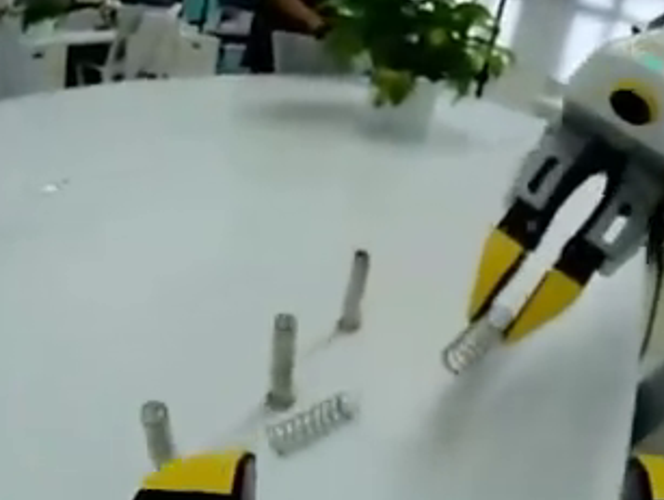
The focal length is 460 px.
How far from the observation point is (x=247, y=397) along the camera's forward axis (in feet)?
0.822

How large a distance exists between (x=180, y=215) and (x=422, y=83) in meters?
0.579

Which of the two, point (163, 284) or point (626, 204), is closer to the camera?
point (626, 204)

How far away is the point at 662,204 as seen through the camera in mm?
199

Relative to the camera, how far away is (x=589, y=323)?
35.5cm

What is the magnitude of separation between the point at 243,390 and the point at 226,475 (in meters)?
0.161

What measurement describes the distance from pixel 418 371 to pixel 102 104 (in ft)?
2.741

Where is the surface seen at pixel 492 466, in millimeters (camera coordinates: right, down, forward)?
(81, 119, 218)

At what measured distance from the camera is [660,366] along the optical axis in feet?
0.947

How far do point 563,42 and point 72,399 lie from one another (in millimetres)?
5001

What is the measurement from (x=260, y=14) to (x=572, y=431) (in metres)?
1.614

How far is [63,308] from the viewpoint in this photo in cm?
28.7

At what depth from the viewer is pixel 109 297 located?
1.013 feet

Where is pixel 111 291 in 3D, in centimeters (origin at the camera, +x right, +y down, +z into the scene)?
(-16.7, 3.0, 31.5)

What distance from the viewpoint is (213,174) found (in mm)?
554

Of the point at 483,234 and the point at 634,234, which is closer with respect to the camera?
the point at 634,234

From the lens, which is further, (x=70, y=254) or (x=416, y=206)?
(x=416, y=206)

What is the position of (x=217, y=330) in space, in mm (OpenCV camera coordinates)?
(-78, 52, 298)

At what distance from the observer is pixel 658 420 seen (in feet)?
0.890

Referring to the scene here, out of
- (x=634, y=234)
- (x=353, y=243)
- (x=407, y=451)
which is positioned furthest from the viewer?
(x=353, y=243)

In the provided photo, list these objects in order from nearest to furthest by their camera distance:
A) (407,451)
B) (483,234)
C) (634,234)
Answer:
(634,234)
(407,451)
(483,234)

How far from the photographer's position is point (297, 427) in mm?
232

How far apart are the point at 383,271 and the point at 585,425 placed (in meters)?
0.211
